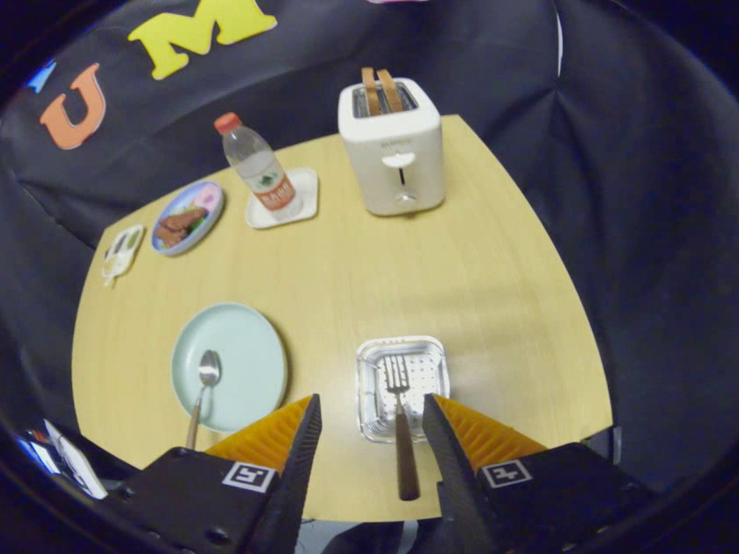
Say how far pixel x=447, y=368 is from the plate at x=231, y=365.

approx. 282mm

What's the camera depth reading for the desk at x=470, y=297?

approx. 336mm

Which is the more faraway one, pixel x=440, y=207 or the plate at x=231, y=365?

pixel x=440, y=207

